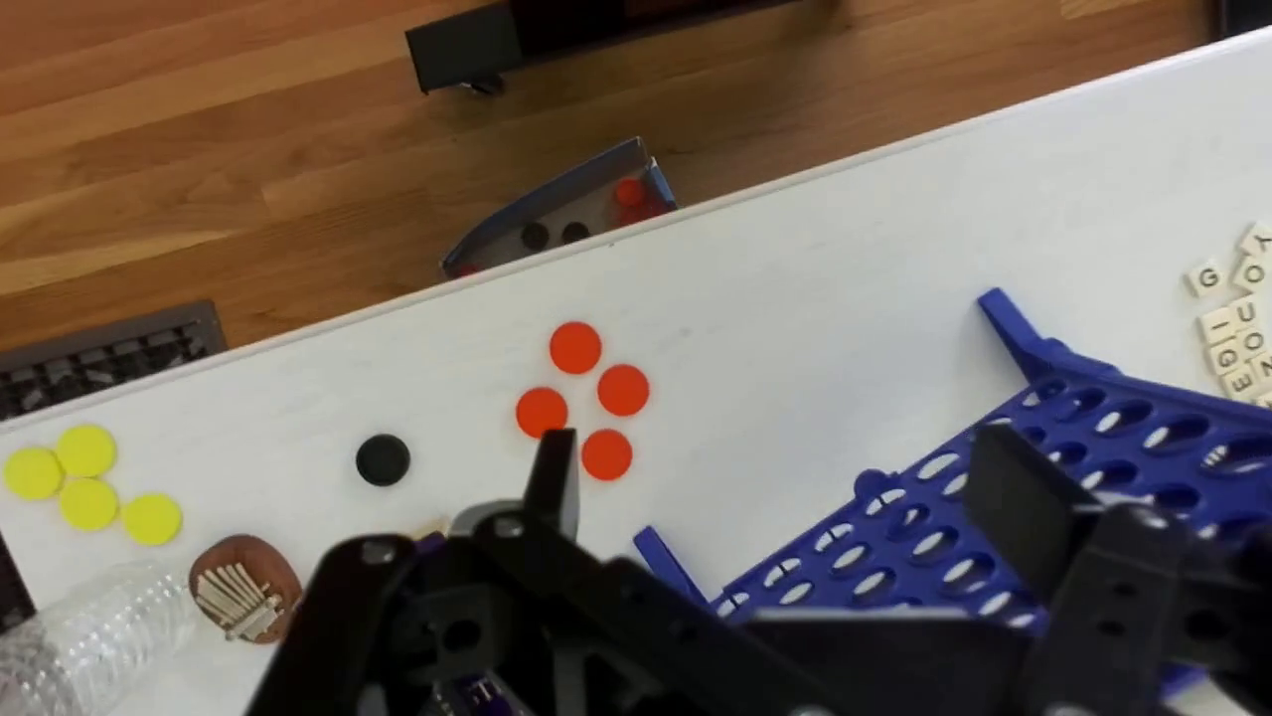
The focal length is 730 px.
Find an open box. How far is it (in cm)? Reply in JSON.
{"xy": [549, 199], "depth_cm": 83.4}
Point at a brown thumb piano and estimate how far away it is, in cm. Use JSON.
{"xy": [243, 588], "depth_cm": 44.7}
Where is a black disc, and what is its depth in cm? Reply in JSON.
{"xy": [383, 458], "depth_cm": 45.4}
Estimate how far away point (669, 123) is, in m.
1.038
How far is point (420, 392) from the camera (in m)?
0.450
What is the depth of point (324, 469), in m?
0.455
